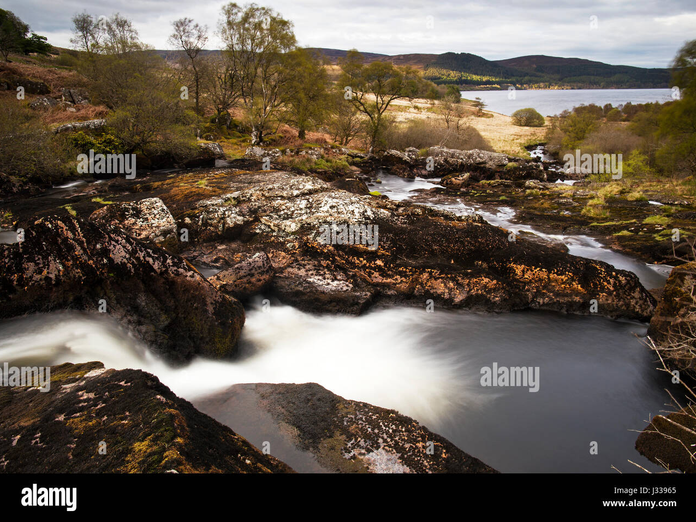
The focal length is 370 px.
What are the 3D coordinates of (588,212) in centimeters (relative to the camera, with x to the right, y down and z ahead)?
(1232, -250, 1869)

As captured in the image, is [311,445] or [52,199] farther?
[52,199]

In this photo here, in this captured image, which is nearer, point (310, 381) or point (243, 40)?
point (310, 381)

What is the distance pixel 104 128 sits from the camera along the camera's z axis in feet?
67.3

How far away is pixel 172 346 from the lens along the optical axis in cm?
629

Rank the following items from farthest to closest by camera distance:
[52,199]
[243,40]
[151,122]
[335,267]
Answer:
[243,40]
[151,122]
[52,199]
[335,267]

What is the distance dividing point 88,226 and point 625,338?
11407mm

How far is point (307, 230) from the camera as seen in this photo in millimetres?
10050

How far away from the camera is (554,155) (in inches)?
1890

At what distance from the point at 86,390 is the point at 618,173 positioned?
112ft

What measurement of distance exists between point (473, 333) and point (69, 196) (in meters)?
16.6

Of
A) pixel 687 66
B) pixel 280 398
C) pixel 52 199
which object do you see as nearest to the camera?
pixel 280 398

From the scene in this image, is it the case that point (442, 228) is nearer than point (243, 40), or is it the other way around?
point (442, 228)

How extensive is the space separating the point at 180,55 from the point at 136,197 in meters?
34.8

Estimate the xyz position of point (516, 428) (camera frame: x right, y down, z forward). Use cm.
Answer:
(278, 278, 605)

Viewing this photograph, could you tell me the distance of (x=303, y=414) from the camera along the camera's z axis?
4997mm

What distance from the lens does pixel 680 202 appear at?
19.4 m

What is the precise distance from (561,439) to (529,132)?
75.8 metres

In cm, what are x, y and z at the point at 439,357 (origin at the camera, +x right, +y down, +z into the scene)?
(199, 210, 792)

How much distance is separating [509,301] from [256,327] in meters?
6.09

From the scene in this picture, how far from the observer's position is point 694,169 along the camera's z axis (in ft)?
86.1

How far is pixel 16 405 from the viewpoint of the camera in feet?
12.2

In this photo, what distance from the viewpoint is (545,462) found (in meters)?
5.44
